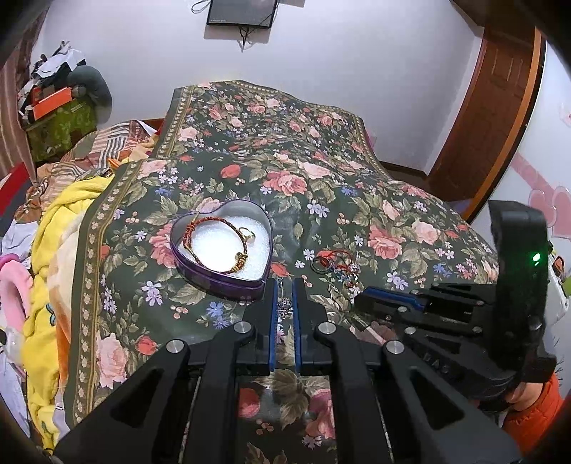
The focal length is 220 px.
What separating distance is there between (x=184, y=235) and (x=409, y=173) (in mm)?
2458

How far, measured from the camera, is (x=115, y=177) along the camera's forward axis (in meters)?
0.283

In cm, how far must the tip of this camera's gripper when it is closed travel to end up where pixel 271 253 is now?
6.7

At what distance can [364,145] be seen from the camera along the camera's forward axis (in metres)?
0.786

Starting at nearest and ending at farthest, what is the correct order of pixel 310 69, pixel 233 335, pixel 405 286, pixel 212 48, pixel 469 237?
pixel 233 335
pixel 405 286
pixel 469 237
pixel 212 48
pixel 310 69

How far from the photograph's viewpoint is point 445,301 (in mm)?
137

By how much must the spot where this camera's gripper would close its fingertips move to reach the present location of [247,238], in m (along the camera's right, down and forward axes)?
(-0.037, -0.027, 0.079)

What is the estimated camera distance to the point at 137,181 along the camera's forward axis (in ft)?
0.857

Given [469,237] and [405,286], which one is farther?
[469,237]

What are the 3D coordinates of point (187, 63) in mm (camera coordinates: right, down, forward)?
(-647, -1090, 1014)

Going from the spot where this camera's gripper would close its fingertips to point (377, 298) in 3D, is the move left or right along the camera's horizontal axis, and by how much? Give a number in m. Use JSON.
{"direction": "right", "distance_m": 0.074}

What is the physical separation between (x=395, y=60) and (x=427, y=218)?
171.6 cm

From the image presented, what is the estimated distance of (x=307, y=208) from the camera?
27.3 centimetres

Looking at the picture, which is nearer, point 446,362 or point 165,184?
point 446,362

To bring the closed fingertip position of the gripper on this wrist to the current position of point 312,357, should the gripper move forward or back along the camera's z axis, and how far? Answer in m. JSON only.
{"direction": "back", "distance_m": 0.062}

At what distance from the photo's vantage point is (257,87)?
2.392 feet

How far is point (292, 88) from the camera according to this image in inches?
51.83

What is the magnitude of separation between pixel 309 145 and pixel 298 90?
114.0cm

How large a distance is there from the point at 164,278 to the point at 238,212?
0.104 m

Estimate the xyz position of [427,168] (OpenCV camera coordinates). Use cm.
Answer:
(155.8, -68.2, 200.7)

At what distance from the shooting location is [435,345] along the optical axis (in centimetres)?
9.0

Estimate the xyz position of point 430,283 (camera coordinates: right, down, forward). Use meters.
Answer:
(0.172, 0.064, 0.216)

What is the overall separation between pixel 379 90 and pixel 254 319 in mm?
1893

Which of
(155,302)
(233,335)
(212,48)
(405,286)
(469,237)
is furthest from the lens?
(212,48)

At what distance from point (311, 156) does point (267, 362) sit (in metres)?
0.452

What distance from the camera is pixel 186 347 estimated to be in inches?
2.56
